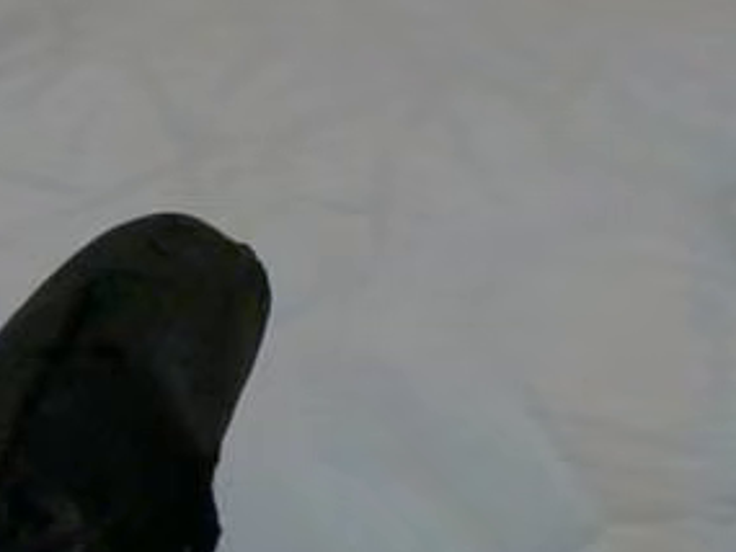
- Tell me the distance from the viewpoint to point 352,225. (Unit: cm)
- around 39.2 centimetres
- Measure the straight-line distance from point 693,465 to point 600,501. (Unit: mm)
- around 29 millimetres
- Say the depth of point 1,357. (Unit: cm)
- around 7.7 centimetres
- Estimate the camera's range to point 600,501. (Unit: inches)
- around 11.8 inches
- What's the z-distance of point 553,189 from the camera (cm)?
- around 38.5 centimetres
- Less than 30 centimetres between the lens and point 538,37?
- no
